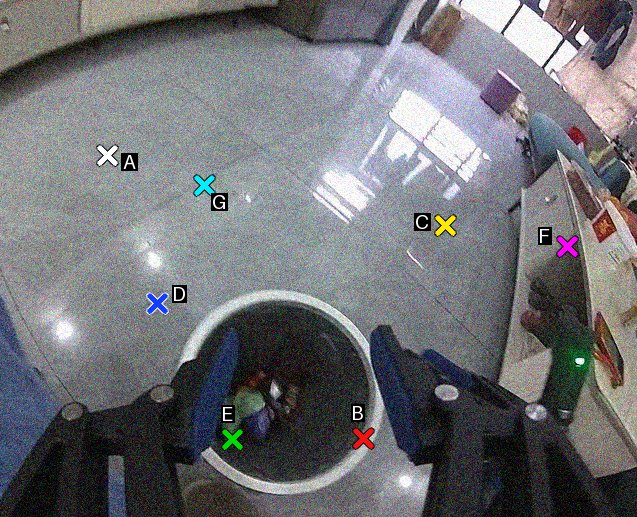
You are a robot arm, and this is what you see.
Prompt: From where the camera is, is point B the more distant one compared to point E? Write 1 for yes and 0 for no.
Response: 0

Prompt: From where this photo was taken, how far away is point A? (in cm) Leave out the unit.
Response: 69.9

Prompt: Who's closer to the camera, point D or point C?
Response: point D

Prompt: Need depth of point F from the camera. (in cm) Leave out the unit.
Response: 74.6

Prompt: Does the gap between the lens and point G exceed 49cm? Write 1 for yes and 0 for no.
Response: 1

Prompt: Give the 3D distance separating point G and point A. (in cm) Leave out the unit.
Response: 30.7

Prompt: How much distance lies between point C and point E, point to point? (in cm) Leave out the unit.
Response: 98.7

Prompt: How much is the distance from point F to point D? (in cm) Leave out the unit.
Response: 110.0

